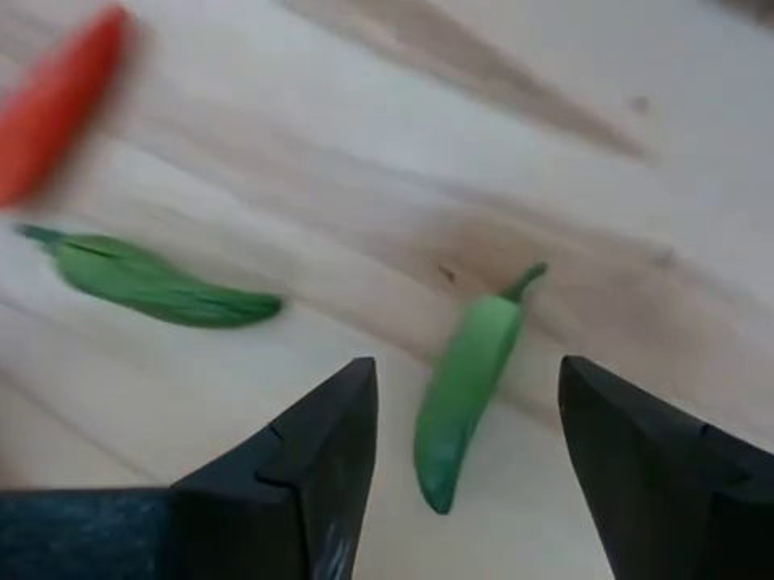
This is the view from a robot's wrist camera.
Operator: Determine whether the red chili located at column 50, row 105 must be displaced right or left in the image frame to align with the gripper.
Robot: Right.
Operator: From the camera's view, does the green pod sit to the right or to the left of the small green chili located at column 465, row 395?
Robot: Left.
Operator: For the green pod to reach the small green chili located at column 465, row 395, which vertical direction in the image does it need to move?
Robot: Down.
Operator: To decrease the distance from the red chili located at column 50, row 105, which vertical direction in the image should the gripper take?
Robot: Up.
